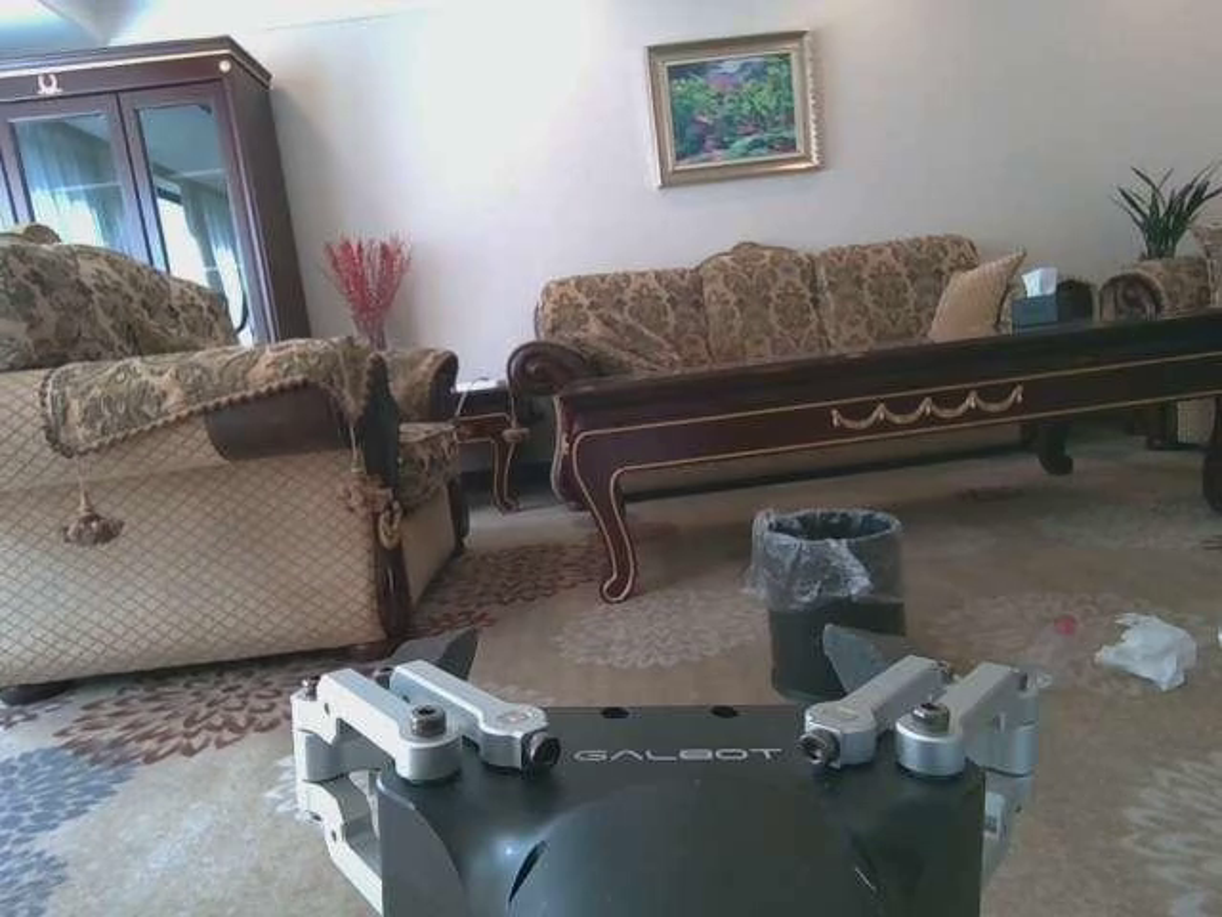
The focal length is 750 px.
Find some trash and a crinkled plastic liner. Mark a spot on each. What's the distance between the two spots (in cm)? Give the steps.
Trash: pixel (1156, 650), depth ~ 107.1 cm
Crinkled plastic liner: pixel (816, 558), depth ~ 110.8 cm
Offset across the image ~ 49.7 cm
Depth offset = 110.8 - 107.1 = 3.7 cm
Distance = sqrt(offset across the image**2 + depth offset**2) = sqrt(49.7**2 + 3.7**2) = 49.8 cm
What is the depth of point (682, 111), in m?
3.589
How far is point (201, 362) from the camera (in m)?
1.345
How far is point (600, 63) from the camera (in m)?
3.548
